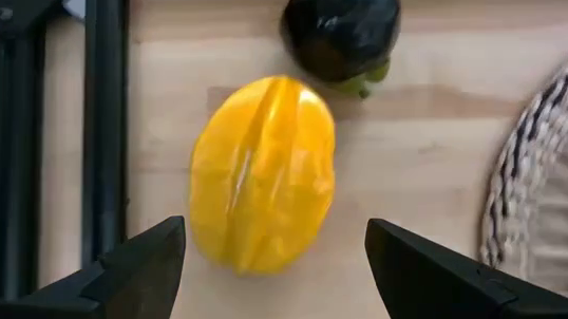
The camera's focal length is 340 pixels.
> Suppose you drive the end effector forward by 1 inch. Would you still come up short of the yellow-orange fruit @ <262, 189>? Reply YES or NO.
YES
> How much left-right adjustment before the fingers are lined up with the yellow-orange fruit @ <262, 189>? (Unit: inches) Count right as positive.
-0.2
